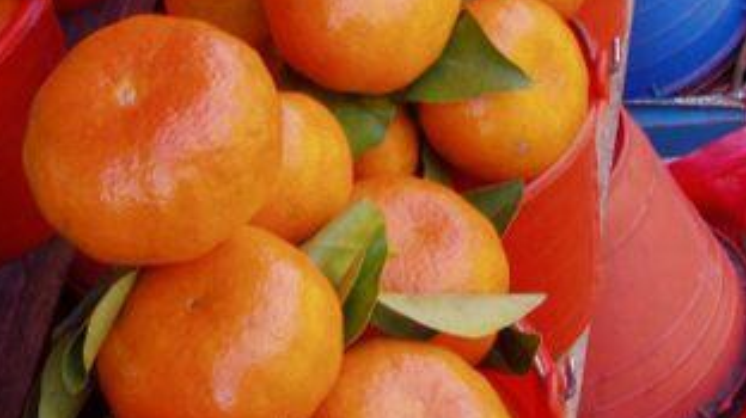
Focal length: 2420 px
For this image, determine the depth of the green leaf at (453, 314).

The distance between the lens and the green leaf at (453, 314) is 806 mm.

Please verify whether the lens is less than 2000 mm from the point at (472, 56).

Yes

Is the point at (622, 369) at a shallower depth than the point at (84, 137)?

No

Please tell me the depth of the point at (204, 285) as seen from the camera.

In this image, the depth of the point at (204, 285) is roughly 759 mm.

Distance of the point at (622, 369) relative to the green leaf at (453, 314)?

The estimated distance from the point at (622, 369) to the green leaf at (453, 314) is 456 mm.

